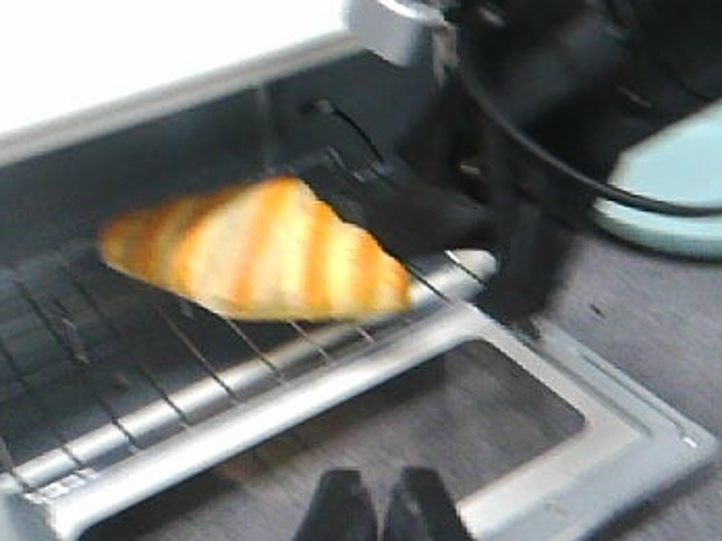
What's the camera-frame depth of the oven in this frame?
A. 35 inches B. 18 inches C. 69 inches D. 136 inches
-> B
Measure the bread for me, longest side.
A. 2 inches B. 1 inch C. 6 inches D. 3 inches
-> C
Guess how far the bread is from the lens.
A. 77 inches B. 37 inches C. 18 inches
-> C
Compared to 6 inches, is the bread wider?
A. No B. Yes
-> A
